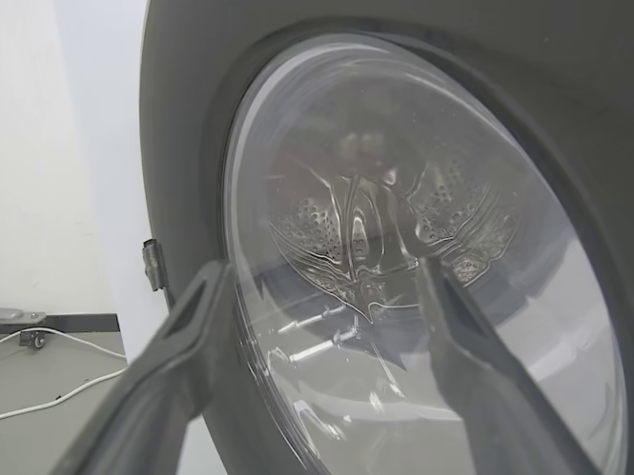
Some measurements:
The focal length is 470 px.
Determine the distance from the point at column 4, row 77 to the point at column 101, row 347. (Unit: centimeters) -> 63.8
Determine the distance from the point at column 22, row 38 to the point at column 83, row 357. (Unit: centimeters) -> 70.8
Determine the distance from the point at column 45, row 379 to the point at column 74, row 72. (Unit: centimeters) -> 86.6
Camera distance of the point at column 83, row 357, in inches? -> 43.6
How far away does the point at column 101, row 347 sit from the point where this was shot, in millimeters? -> 1140
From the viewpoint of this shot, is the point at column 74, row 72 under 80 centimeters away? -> yes
